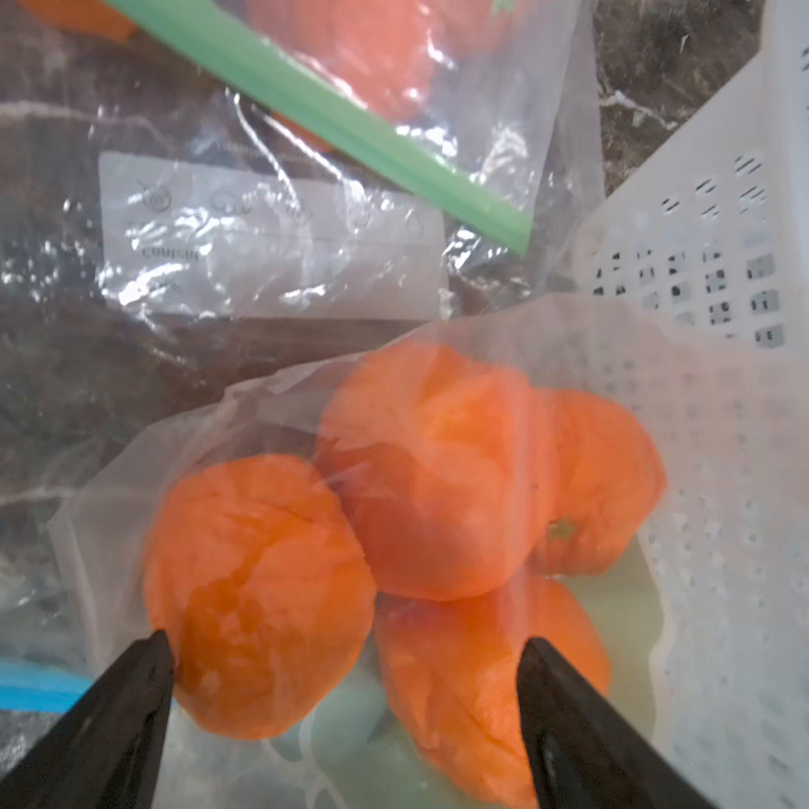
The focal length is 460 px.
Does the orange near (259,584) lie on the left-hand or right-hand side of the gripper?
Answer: left
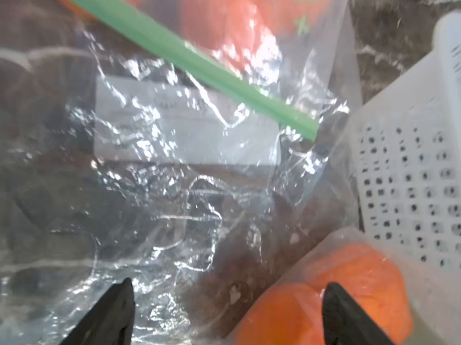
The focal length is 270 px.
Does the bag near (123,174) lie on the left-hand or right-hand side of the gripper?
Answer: left
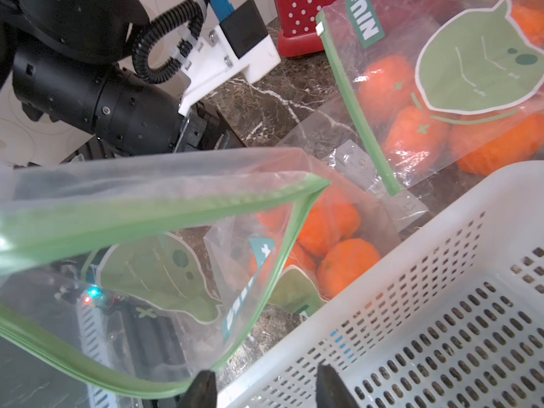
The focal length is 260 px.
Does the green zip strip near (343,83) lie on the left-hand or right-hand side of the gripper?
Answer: right
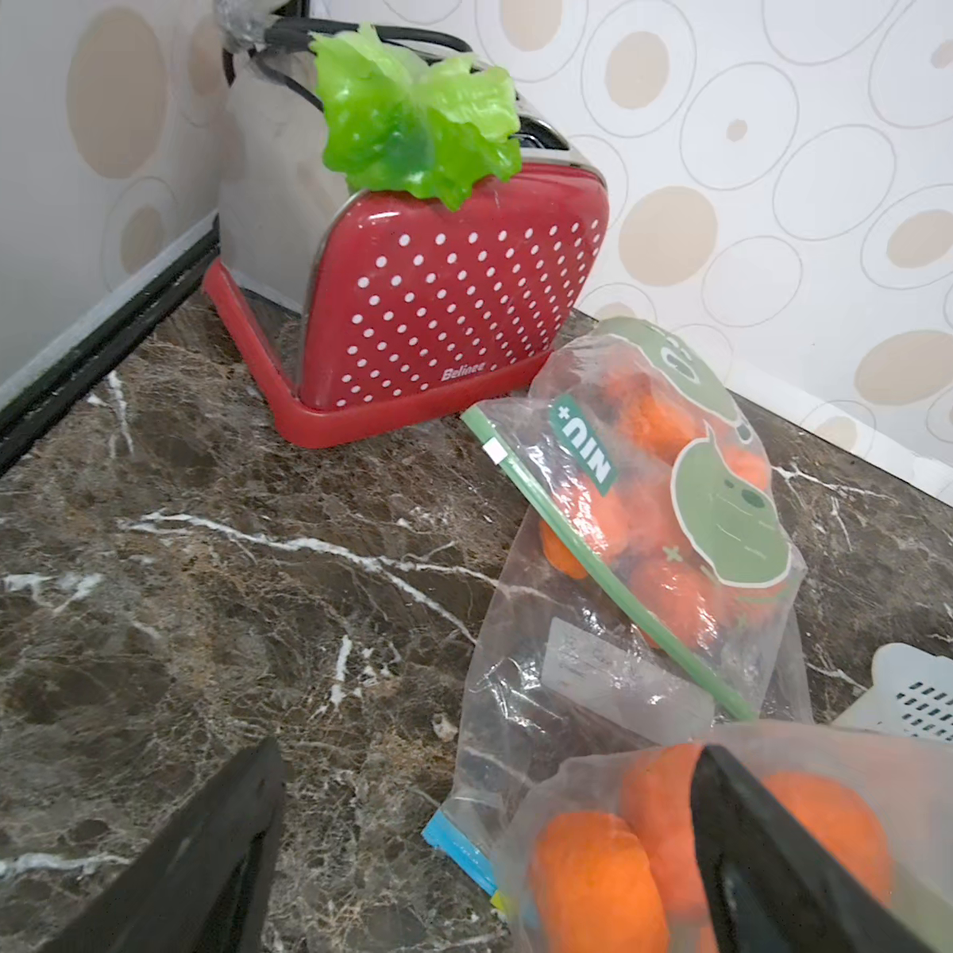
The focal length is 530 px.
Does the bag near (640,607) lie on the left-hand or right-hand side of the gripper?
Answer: right
